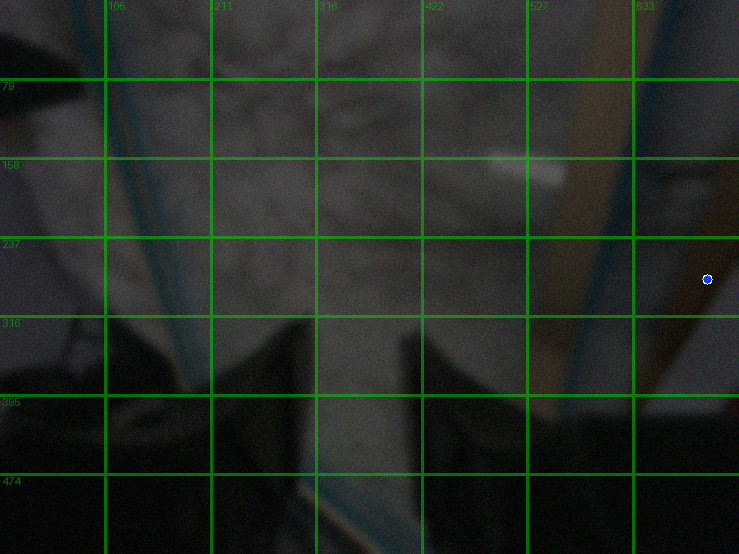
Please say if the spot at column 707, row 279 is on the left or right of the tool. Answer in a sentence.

For the spot at column 707, row 279, it's right.

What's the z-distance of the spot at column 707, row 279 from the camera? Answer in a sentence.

I'd estimate 0.125 meters.

